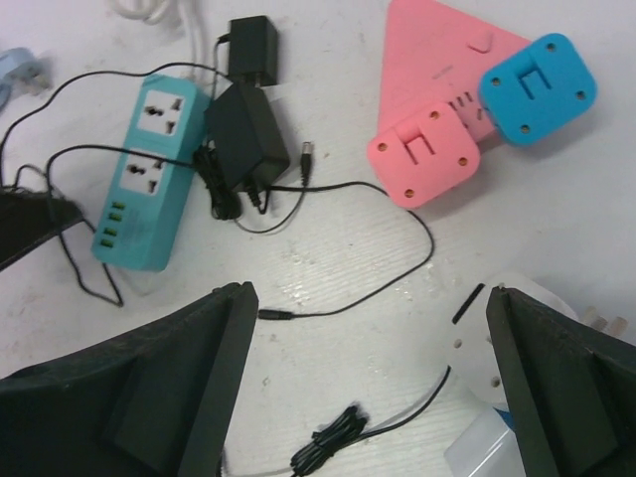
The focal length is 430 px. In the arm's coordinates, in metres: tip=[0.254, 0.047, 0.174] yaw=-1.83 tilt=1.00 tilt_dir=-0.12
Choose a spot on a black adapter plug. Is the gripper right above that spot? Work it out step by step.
Black adapter plug: at (253, 35)
Spot straight below the gripper: (424, 287)
Error right in the image ~ -0.132 m
Error up in the image ~ 0.201 m
Image right, in the arm's axes = (cos(yaw), sin(yaw)) = (cos(-1.83), sin(-1.83)) = (-0.256, -0.967)
Image up, in the arm's axes = (-sin(yaw), cos(yaw)) = (0.967, -0.256)
Move = error right * image right + error up * image up = -0.132 * (-0.256, -0.967) + 0.201 * (0.967, -0.256) = (0.228, 0.076) m
New position = tip + move = (0.254, 0.047) + (0.228, 0.076) = (0.482, 0.123) m
Distance to move = sqrt(0.228**2 + 0.076**2) = 0.240 m
Lined up (within 0.02 m)? 0.240 >= 0.02, so no
